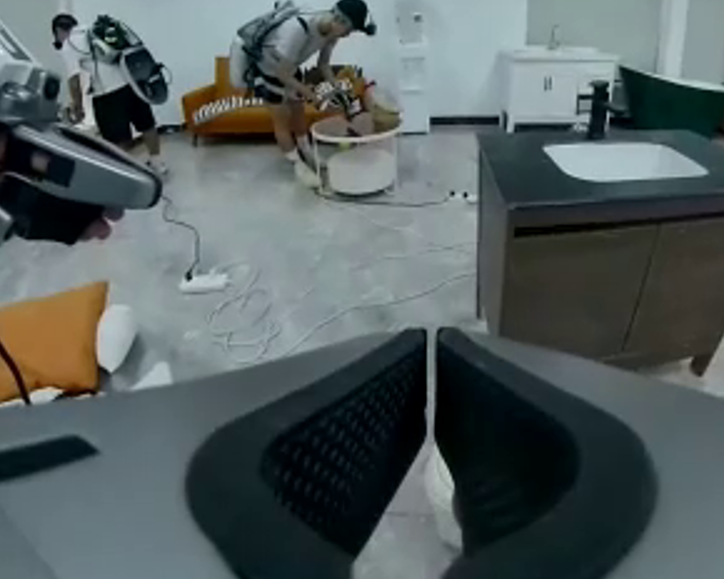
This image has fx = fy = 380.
### Of the point at 655,220 and the point at 485,288, which lies nearer to the camera?
A: the point at 485,288
B: the point at 655,220
B

### Let me know the depth of the point at 153,51.
A: 28.91 metres
B: 7.09 metres
C: 3.51 metres
D: 14.32 metres
C

### What's nearer the camera in this picture, the point at 385,63 or the point at 483,16?
A: the point at 483,16
B: the point at 385,63
A

### If you stretched a string from the point at 483,16 straight to the point at 153,51, how long would it be?
A: 7.53 metres
B: 1.75 metres
C: 15.62 metres
D: 3.63 metres
D

### Could you estimate how far the point at 697,126 is from the camera?
A: 2.37 metres
B: 11.45 metres
C: 5.21 metres
A

